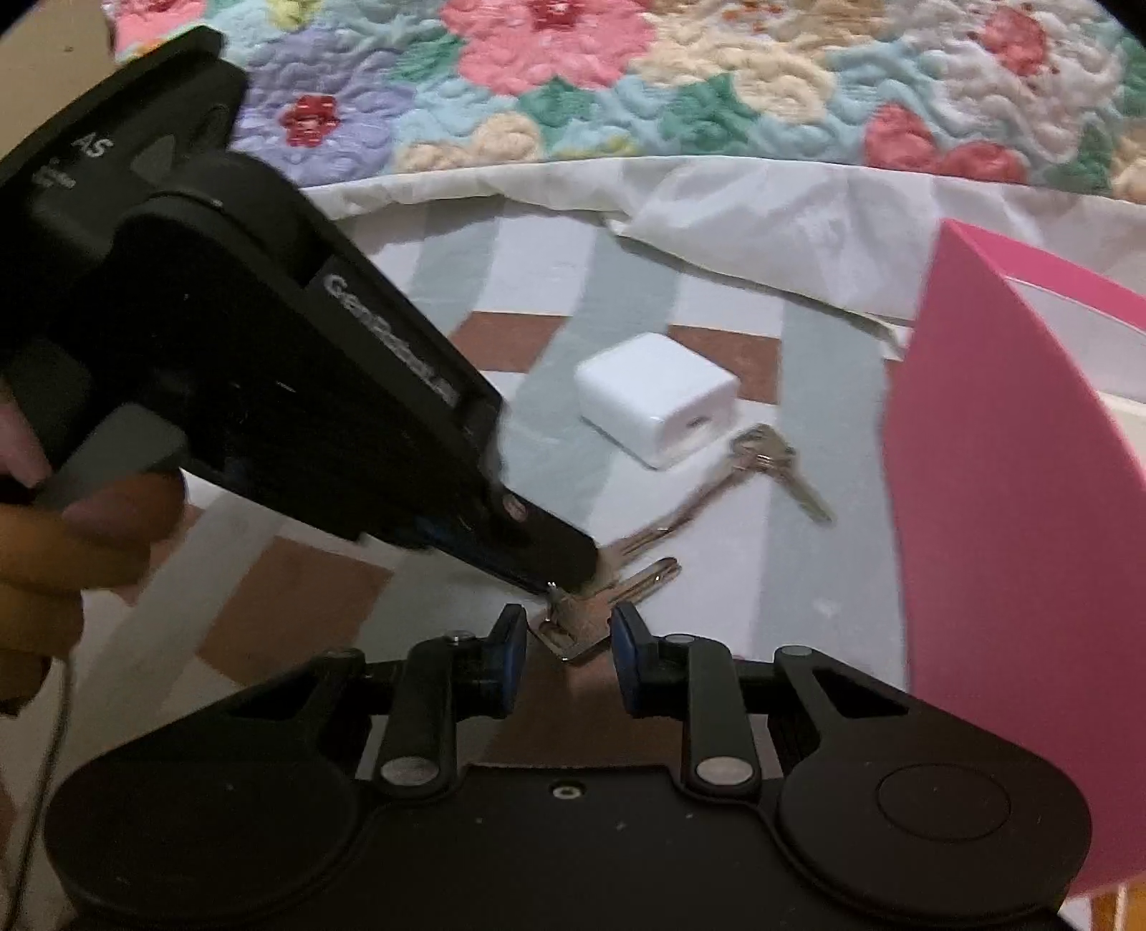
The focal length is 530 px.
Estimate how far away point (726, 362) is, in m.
0.277
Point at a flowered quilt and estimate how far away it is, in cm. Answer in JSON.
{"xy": [324, 98], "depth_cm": 27.9}
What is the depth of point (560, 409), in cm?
26.2
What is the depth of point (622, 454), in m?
0.234
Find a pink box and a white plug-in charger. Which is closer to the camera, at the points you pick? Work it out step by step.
Pink box: at (1016, 483), depth ≈ 9.2 cm
White plug-in charger: at (654, 395), depth ≈ 21.3 cm
Comparison: 9.2 < 21.3
Closer to the camera: pink box
